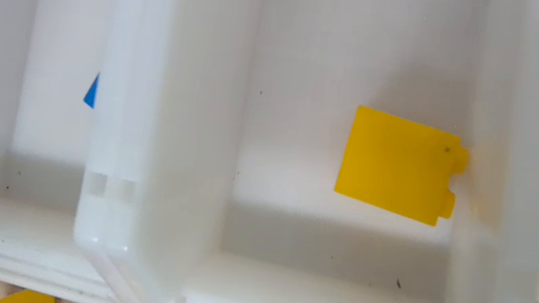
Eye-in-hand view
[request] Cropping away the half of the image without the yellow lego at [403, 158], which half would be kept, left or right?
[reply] right
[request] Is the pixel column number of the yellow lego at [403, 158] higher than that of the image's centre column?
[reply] yes
